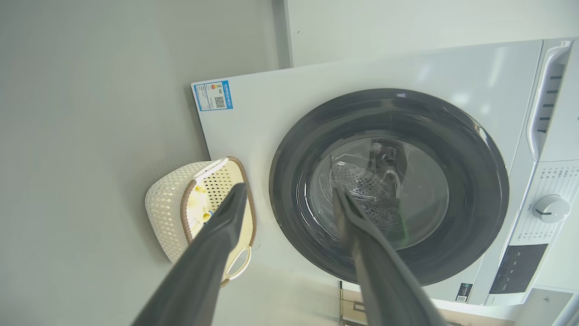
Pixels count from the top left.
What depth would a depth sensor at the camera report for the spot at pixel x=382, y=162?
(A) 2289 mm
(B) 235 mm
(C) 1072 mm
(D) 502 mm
(D)
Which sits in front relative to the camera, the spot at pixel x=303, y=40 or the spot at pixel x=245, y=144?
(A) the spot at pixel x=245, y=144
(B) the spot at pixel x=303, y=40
(A)
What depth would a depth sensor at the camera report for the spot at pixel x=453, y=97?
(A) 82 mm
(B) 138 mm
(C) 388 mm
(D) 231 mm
(C)
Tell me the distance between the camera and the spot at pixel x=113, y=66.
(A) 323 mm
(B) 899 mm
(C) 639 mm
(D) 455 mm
(D)
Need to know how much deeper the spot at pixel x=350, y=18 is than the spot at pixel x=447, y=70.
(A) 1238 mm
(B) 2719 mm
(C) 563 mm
(C)
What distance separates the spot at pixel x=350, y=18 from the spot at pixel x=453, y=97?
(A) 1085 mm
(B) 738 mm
(B)
